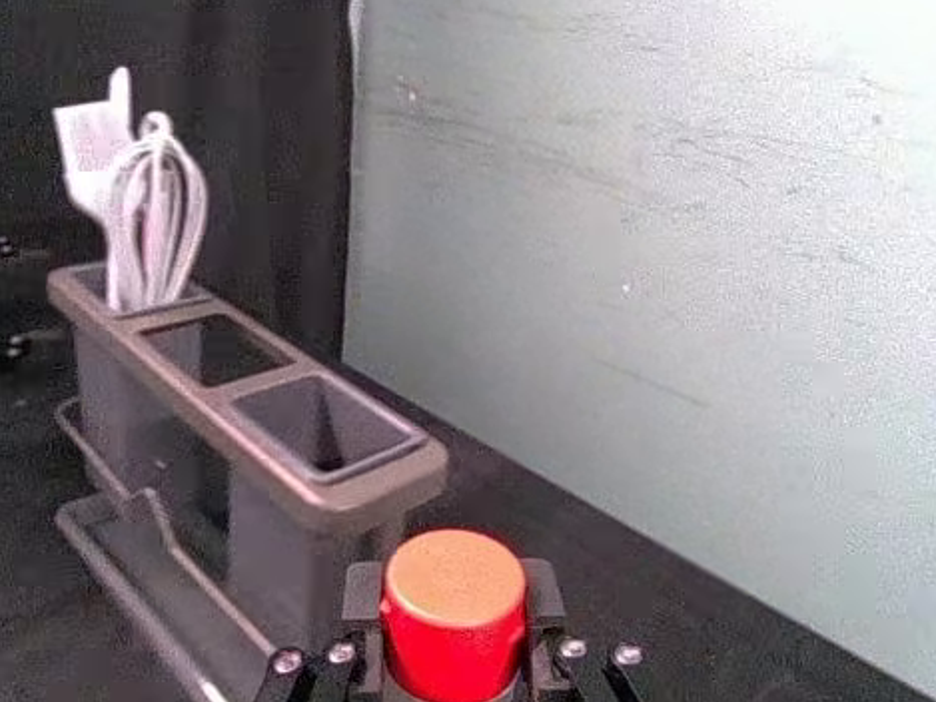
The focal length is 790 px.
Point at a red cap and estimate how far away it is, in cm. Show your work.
Pixel: (452, 607)
Edge pixels: (384, 619), (523, 619)
Apparent size = 523 - 384 = 139 px
Actual size ~ 2.5 cm
Depth = focal length * actual size / apparent size = 790 * 2.5 / 139 = 14.2 cm
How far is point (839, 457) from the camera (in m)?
0.709
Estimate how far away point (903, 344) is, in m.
0.651
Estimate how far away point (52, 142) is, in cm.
90.8
